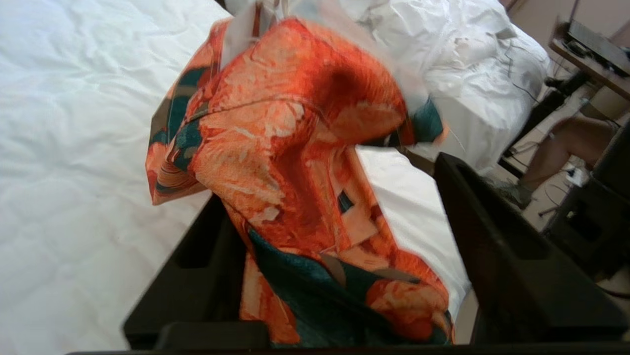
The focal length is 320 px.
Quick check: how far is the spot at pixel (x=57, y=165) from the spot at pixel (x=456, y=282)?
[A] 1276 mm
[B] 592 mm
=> B
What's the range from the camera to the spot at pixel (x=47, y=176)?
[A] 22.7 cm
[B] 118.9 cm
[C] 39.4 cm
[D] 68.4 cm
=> C
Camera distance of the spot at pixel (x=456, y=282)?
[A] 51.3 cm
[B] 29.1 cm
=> A
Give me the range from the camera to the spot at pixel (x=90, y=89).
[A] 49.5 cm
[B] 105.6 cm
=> A
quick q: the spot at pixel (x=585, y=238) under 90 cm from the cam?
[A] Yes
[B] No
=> A
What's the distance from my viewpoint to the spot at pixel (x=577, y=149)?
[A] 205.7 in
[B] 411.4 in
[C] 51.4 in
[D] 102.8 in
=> C
